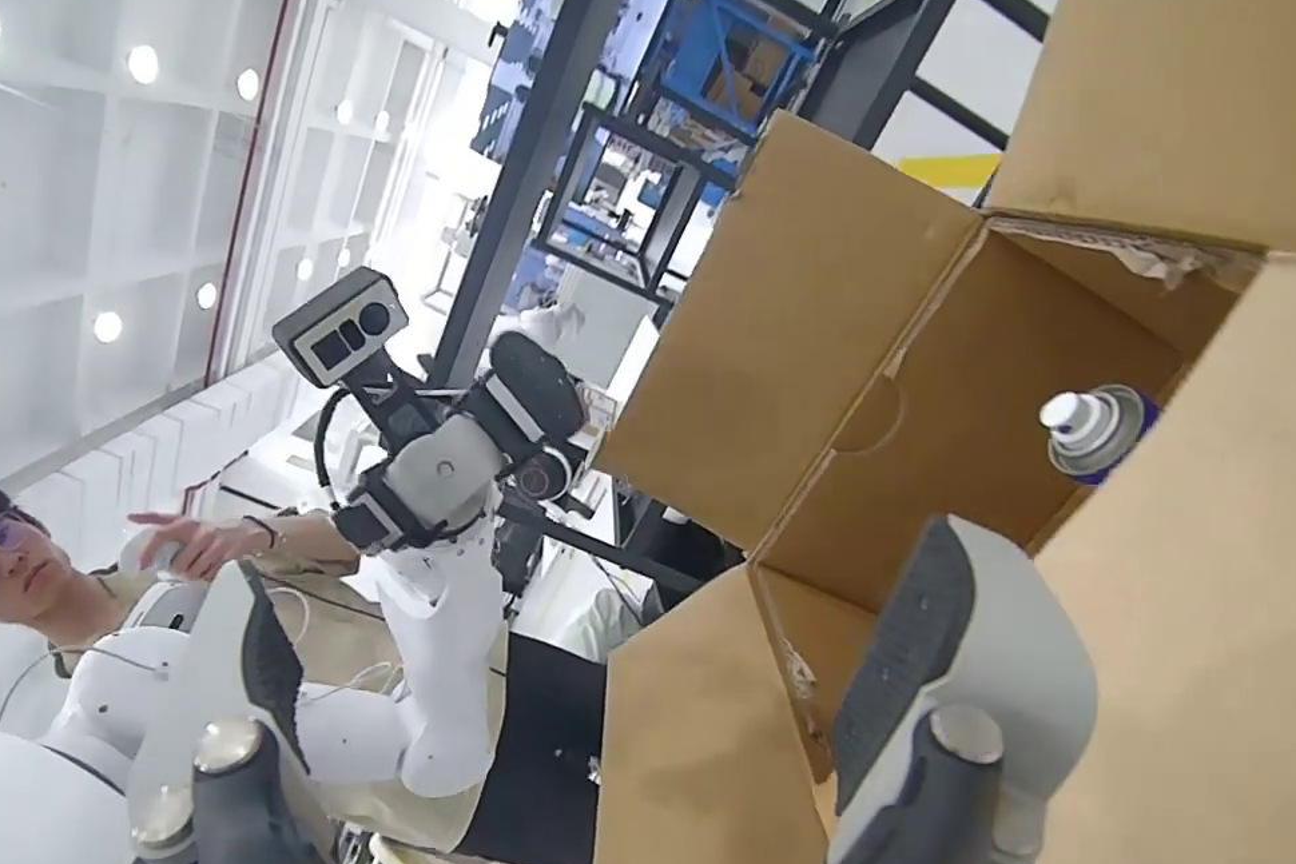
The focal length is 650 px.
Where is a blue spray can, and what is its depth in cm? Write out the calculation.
Pixel: (1093, 429)
Edges: (1055, 465), (1123, 386)
Apparent size = √((1123 − 1055)² + (465 − 386)²) = 104 px
True size ≈ 4.4 cm
Depth = focal length × true size / apparent size = 650 × 4.4 / 104 = 27.5 cm
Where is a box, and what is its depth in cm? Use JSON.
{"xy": [1265, 849], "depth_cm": 12.2}
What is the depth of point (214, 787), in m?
0.075
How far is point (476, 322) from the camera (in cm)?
83.8
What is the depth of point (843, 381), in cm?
37.1
